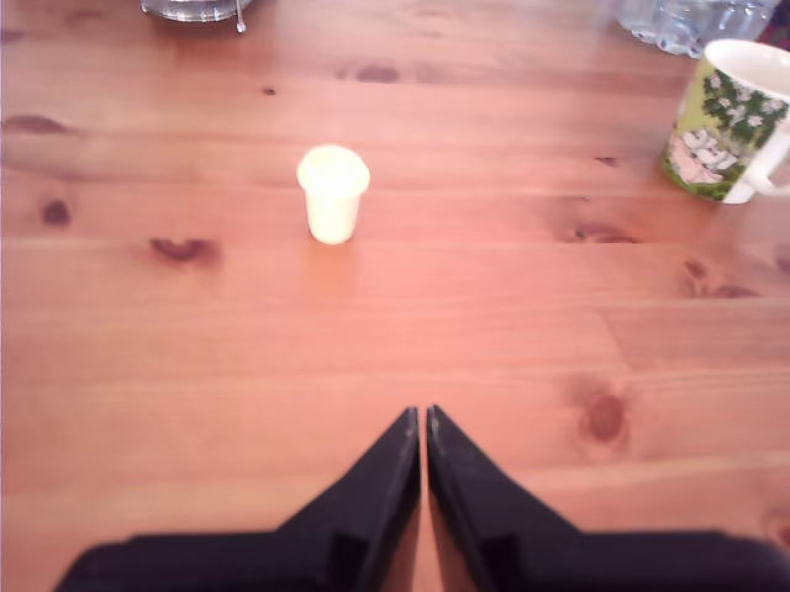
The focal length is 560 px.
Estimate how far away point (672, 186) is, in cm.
38.0
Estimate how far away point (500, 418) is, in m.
0.243
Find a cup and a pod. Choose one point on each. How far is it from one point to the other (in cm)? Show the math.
Cup: at (730, 120), depth ~ 35.3 cm
Pod: at (332, 193), depth ~ 27.9 cm
Difference in the image plane ~ 24.9 cm
Depth difference = 35.3 - 27.9 = 7.4 cm
Distance = sqrt(difference in the image plane**2 + depth difference**2) = sqrt(24.9**2 + 7.4**2) = 26.0 cm
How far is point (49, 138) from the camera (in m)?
0.337
